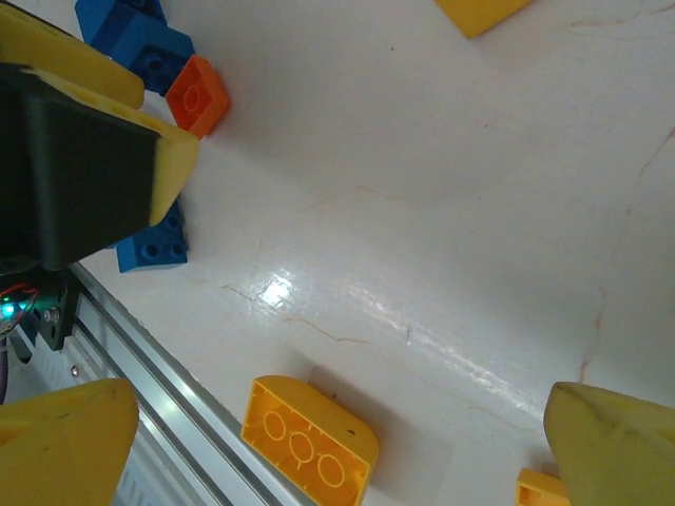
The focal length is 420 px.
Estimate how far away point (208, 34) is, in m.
0.224
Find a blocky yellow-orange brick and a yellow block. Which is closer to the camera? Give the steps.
Blocky yellow-orange brick: pixel (475, 16), depth ≈ 12.8 cm
Yellow block: pixel (314, 442), depth ≈ 16.8 cm
Compare the depths: 12.8 < 16.8
Closer: blocky yellow-orange brick
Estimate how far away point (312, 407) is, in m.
0.175
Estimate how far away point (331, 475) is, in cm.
16.4
